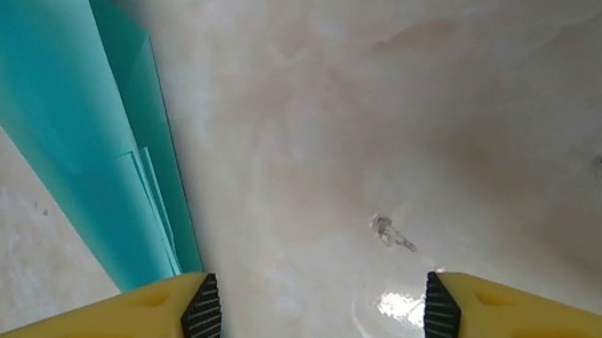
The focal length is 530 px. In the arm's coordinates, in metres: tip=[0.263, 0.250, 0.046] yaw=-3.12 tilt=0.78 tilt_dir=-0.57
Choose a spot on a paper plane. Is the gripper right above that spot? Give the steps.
Paper plane: pixel (47, 88)
Where the gripper would land: (420, 246)
Gap right in the picture ~ -0.130 m
Gap up in the picture ~ 0.035 m
Picture right, in the arm's axes = (cos(yaw), sin(yaw)) = (cos(-3.12), sin(-3.12)) = (-1.000, -0.022)
Picture up, in the arm's axes = (-sin(yaw), cos(yaw)) = (0.022, -1.000)
Move = gap right * picture right + gap up * picture up = -0.130 * (-1.000, -0.022) + 0.035 * (0.022, -1.000) = (0.131, -0.032) m
Target = tip + move = (0.263, 0.250) + (0.131, -0.032) = (0.394, 0.218) m
Distance to move = sqrt(0.131**2 + (-0.032)**2) = 0.135 m
Lined up (within 0.02 m)? 0.135 >= 0.02, so no
